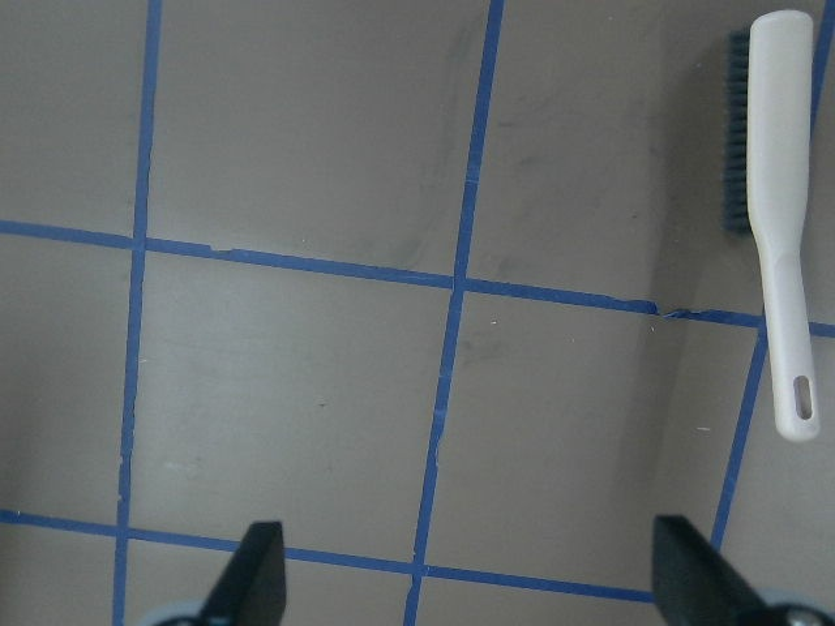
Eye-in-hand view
What move in the gripper's own frame would carry the fingertips to the brush handle at (780, 33)? Answer in a sentence.
To land the fingertips on the brush handle at (780, 33), translate the gripper 21.5 centimetres right, 21.4 centimetres up and 23.8 centimetres forward.
